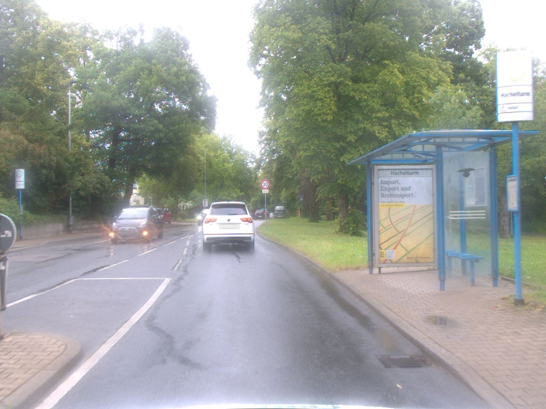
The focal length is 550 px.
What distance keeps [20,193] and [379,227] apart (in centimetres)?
2227

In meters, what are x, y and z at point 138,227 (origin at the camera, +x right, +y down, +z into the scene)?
(-6.06, 0.97, 24.70)

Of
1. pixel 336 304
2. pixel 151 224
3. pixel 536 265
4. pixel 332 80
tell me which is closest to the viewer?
pixel 336 304

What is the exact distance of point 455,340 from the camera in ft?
18.9

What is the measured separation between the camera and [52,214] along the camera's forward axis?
3357 cm

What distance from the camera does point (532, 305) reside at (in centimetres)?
719

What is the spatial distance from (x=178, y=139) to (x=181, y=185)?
74.0 feet

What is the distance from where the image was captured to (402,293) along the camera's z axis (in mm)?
8805

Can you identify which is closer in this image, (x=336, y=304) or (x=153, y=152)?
(x=336, y=304)

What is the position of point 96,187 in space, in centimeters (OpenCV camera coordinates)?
(-1161, -105, 3621)

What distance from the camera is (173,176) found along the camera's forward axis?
55.7 meters

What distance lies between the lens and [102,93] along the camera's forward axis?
40027mm

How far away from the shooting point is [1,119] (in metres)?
29.8

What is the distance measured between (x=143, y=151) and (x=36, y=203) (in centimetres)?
1476

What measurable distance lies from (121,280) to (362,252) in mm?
6844

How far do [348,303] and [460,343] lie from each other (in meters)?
2.89

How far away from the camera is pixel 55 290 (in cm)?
982

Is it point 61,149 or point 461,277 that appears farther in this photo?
point 61,149

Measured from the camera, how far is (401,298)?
27.5ft

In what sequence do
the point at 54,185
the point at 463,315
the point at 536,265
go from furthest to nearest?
the point at 54,185 > the point at 536,265 > the point at 463,315

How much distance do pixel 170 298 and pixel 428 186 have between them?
19.0ft

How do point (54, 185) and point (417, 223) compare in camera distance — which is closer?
point (417, 223)

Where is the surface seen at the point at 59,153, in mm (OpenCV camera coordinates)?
(-12205, -2807, 31436)
